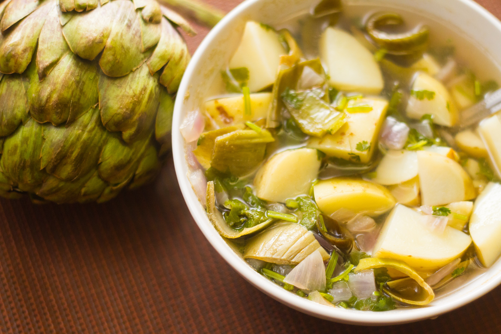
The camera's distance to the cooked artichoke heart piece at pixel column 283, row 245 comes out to 21cm.
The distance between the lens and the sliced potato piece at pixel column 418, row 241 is 21cm.
